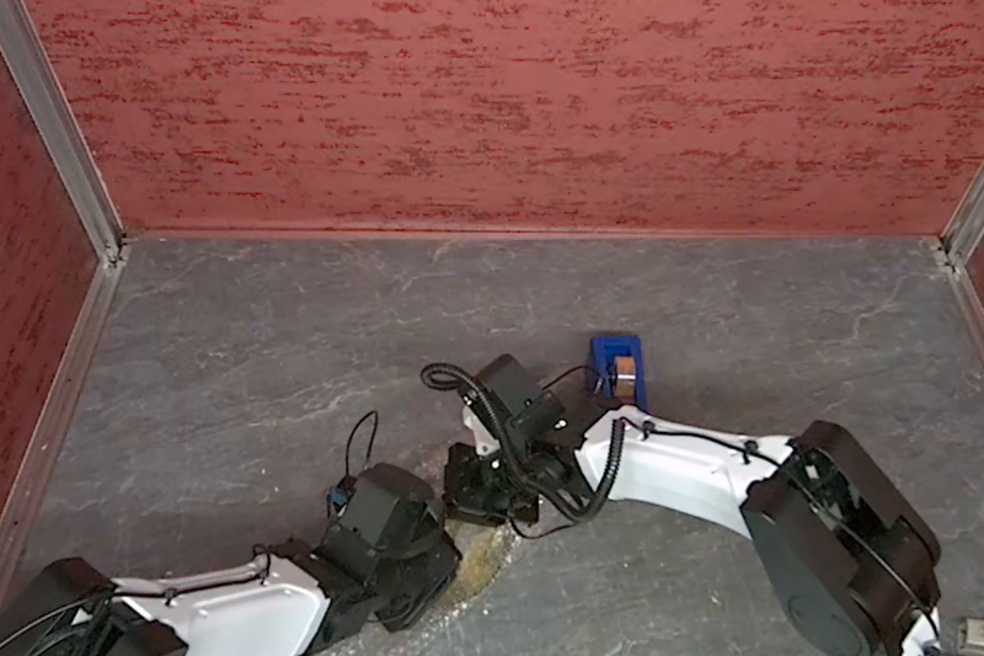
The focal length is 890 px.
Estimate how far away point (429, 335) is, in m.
1.130
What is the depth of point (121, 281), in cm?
122.0
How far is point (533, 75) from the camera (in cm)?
105.2
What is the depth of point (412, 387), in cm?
108.6
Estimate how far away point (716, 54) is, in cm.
103.8
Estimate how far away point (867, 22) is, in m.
1.010
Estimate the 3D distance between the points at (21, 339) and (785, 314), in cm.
94.9
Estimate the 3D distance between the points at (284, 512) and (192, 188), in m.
0.494
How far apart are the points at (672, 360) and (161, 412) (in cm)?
62.1
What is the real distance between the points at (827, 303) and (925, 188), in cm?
21.5
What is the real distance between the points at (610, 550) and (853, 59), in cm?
63.5
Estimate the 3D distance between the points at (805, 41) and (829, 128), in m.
0.139
